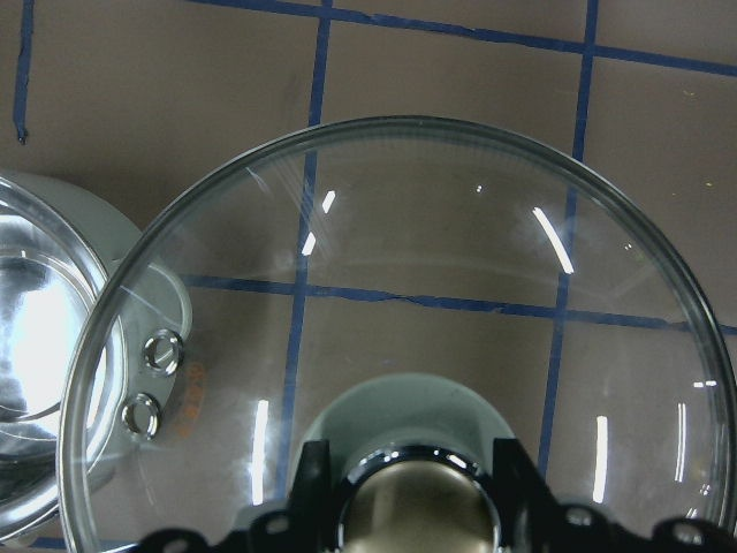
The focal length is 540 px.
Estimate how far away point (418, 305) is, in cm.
46.8
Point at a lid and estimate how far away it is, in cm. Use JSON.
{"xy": [504, 304], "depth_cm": 47.7}
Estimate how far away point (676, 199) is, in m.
0.487
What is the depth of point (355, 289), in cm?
46.0
